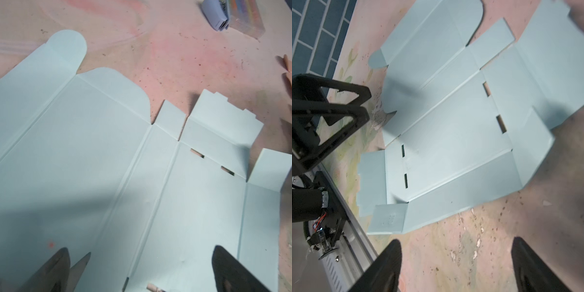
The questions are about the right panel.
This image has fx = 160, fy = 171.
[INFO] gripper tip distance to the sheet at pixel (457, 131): 13 cm
